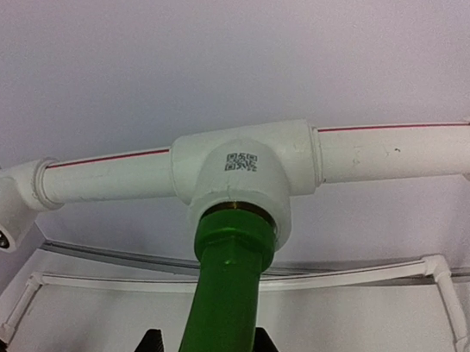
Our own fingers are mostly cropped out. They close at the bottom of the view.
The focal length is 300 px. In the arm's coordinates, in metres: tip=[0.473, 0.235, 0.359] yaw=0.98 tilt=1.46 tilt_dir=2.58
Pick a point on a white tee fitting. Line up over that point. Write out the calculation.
White tee fitting: pixel (7, 210)
Where the gripper would land: (213, 339)
Offset right in the picture: about -0.114 m
Offset up in the picture: about 0.067 m
Picture right, in the arm's axes = (cos(yaw), sin(yaw)) = (cos(0.98), sin(0.98)) = (0.557, 0.830)
Picture up, in the arm's axes = (-sin(yaw), cos(yaw)) = (-0.830, 0.557)
Move = offset right * picture right + offset up * picture up = -0.114 * (0.557, 0.830) + 0.067 * (-0.830, 0.557) = (-0.119, -0.057) m
Target = tip + move = (0.473, 0.235) + (-0.119, -0.057) = (0.354, 0.178) m
Length of the move = sqrt((-0.119)^2 + (-0.057)^2) = 0.132 m
Lined up to begin with (within 0.02 m)? 0.132 >= 0.02, so no
